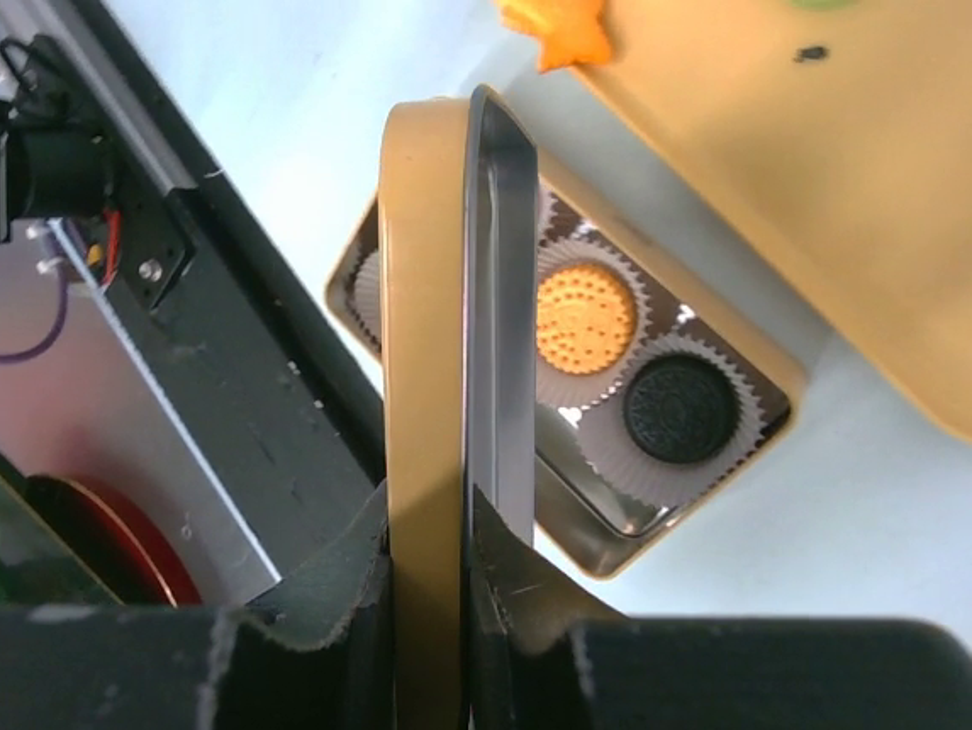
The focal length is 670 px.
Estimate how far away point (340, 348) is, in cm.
39.7
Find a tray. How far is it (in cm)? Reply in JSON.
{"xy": [830, 157], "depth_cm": 24.1}
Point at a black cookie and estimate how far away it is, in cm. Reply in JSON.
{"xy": [679, 403], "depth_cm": 27.6}
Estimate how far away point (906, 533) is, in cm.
25.9
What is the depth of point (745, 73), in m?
0.248
